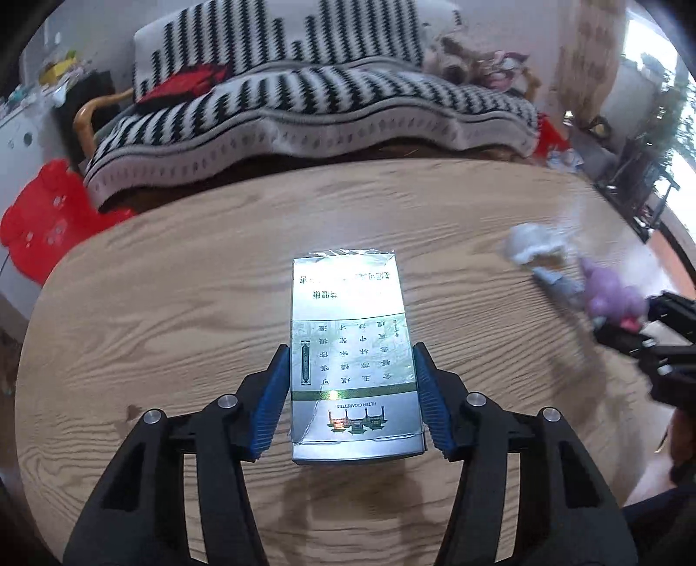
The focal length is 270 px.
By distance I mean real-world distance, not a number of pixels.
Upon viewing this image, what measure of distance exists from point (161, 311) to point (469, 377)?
0.27 m

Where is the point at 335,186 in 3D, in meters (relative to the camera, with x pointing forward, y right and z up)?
(0.318, -0.016, 0.119)

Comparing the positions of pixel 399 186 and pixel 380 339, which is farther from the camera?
pixel 399 186

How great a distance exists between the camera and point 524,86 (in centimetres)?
68.7

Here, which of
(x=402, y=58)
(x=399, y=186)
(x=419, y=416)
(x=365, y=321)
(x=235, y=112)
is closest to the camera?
(x=419, y=416)

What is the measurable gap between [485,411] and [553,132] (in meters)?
2.37

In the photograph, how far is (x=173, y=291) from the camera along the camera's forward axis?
22.1cm

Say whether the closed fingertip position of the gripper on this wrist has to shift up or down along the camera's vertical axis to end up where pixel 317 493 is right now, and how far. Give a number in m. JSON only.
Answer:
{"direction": "down", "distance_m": 0.100}

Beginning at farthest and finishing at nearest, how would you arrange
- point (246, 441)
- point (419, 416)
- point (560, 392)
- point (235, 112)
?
point (235, 112) → point (560, 392) → point (419, 416) → point (246, 441)

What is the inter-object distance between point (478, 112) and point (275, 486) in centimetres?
99.0

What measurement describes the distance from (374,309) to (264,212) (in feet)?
0.71

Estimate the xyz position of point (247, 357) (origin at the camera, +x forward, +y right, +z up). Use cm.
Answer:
(18.8, -7.7, -5.7)

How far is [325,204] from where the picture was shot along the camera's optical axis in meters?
0.30

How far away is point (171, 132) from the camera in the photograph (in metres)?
0.51

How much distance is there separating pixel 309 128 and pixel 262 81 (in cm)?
28.4

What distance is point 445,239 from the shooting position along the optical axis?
0.878ft

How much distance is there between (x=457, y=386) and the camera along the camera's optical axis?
8.4cm

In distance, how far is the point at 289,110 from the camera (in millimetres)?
571

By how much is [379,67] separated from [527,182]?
903mm

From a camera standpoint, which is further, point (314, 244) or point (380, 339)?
point (314, 244)

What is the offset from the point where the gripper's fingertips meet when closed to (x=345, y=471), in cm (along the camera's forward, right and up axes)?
(1.1, -0.2, -8.8)

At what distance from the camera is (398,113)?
2.090 feet

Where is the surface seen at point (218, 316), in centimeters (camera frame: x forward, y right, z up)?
(20.7, -11.1, -2.9)

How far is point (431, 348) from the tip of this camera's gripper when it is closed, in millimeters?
93

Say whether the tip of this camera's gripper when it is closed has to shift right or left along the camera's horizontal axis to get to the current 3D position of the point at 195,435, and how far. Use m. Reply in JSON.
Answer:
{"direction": "left", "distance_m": 0.042}

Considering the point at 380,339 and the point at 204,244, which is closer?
the point at 380,339

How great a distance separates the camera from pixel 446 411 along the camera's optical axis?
0.07 meters
